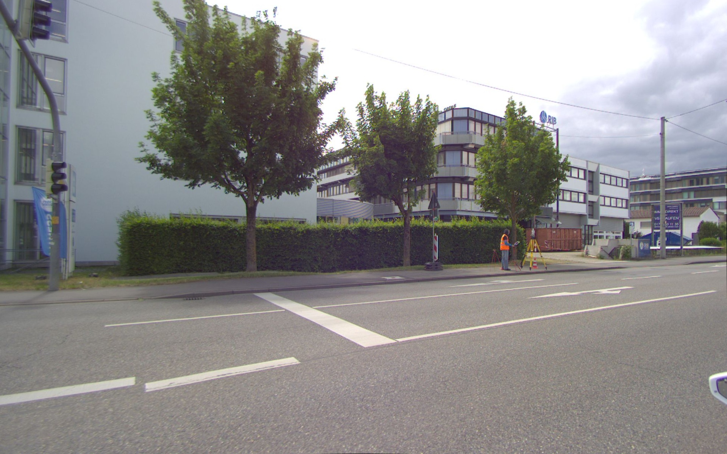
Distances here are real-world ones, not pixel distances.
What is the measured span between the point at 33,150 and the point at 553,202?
2198 inches

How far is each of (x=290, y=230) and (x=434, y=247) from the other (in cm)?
698

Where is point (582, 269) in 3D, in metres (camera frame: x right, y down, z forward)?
(9.23, 1.66, 15.93)

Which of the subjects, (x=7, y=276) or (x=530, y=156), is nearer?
(x=7, y=276)

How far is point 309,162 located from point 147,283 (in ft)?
24.1

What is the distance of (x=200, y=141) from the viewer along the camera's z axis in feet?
42.7

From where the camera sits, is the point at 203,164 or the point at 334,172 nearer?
the point at 203,164

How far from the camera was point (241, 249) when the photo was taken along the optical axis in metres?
17.3

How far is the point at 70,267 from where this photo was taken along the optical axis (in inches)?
545

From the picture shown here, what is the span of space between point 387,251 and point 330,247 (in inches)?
120

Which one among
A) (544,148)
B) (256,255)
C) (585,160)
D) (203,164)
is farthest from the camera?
(585,160)

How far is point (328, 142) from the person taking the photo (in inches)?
677

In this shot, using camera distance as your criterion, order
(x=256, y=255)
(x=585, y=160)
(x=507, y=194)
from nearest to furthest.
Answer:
(x=256, y=255) → (x=507, y=194) → (x=585, y=160)

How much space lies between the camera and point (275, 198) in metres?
25.4

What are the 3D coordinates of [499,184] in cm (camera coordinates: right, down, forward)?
(739, -244, 2065)

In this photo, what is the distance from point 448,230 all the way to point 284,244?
9.04 meters

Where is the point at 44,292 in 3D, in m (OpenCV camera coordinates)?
(-7.49, 1.39, 8.66)

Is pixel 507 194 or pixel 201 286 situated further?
pixel 507 194

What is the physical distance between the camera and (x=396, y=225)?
19.9 m

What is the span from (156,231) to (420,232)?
12.5m

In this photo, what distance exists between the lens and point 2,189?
17154 mm

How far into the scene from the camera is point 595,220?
197 feet

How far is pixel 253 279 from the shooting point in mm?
11103
